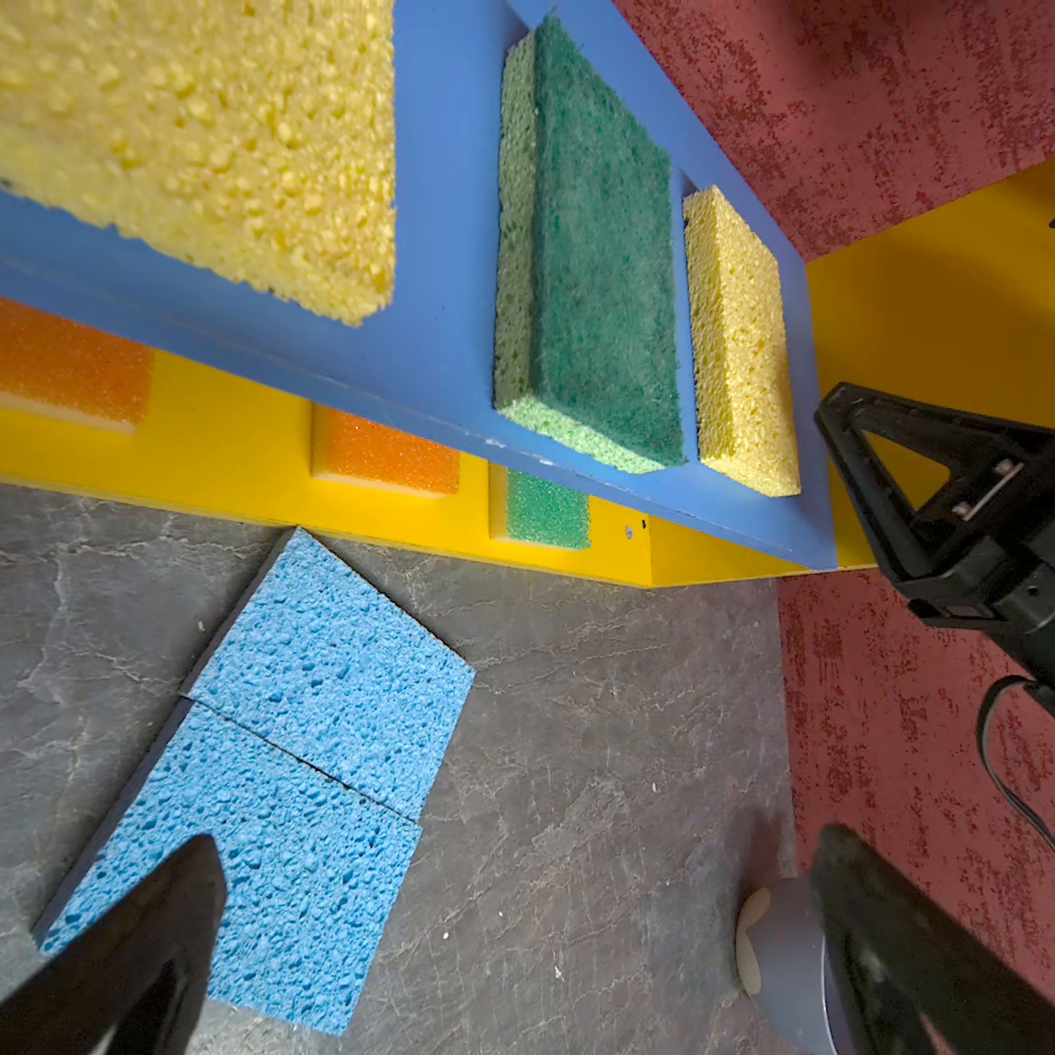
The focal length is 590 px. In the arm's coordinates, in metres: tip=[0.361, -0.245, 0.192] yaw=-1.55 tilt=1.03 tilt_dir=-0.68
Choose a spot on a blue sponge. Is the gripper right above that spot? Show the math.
Blue sponge: at (323, 668)
Where the gripper would land: (156, 771)
Gap right in the image ≈ 0.060 m
Gap up in the image ≈ 0.033 m
Image right, in the arm's axes = (cos(yaw), sin(yaw)) = (cos(-1.55), sin(-1.55)) = (0.021, -1.000)
Image up, in the arm's axes = (-sin(yaw), cos(yaw)) = (1.000, 0.021)
Move = gap right · image right + gap up · image up = 0.060 · (0.021, -1.000) + 0.033 · (1.000, 0.021) = (0.034, -0.059) m
Goal = tip + move = (0.361, -0.245) + (0.034, -0.059) = (0.395, -0.304) m
Distance to move = √(0.034² + (-0.059)²) = 0.068 m
Lined up (within 0.02 m)? 0.068 ≥ 0.02, so no
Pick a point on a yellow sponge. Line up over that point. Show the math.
Yellow sponge: at (200, 122)
Where the gripper would land: (156, 771)
Gap right in the image ≈ -0.053 m, ignoring height (the point only appears right of the landing spot because of the viewpoint)
Gap up in the image ≈ 0.110 m
Image right, in the arm's axes = (cos(yaw), sin(yaw)) = (cos(-1.55), sin(-1.55)) = (0.021, -1.000)
Image up, in the arm's axes = (-sin(yaw), cos(yaw)) = (1.000, 0.021)
Move = gap right · image right + gap up · image up = -0.053 · (0.021, -1.000) + 0.110 · (1.000, 0.021) = (0.109, 0.055) m
Goal = tip + move = (0.361, -0.245) + (0.109, 0.055) = (0.470, -0.190) m
Distance to move = √(0.109² + 0.055²) = 0.122 m
Lined up before the move (within 0.02 m)? 0.122 ≥ 0.02, so no
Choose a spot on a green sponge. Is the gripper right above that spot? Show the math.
Green sponge: at (586, 291)
Where the gripper would land: (156, 771)
Gap right in the image ≈ 0.048 m
Gap up in the image ≈ 0.128 m
Image right, in the arm's axes = (cos(yaw), sin(yaw)) = (cos(-1.55), sin(-1.55)) = (0.021, -1.000)
Image up, in the arm's axes = (-sin(yaw), cos(yaw)) = (1.000, 0.021)
Move = gap right · image right + gap up · image up = 0.048 · (0.021, -1.000) + 0.128 · (1.000, 0.021) = (0.129, -0.045) m
Goal = tip + move = (0.361, -0.245) + (0.129, -0.045) = (0.490, -0.290) m
Distance to move = √(0.129² + (-0.045)²) = 0.137 m
Lined up (within 0.02 m)? 0.137 ≥ 0.02, so no
